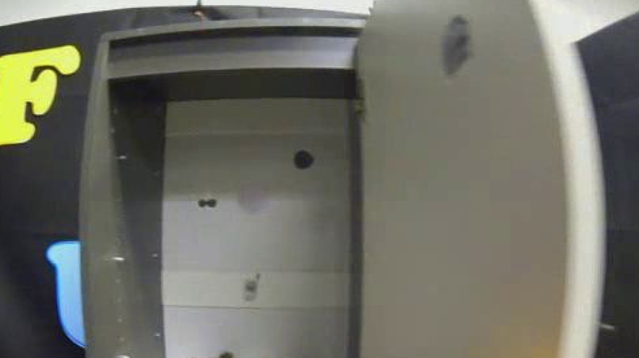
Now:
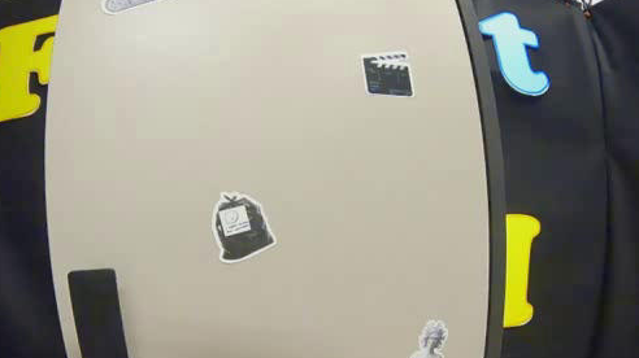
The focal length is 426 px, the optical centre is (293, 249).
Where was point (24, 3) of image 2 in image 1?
[25, 32]
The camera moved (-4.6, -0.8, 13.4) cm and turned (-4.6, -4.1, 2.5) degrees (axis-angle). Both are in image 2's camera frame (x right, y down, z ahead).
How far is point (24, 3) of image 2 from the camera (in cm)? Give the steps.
Match in image 1: (25, 32)
Lens distortion: too large to triangulate
Estimated depth ≈ 72.3 cm
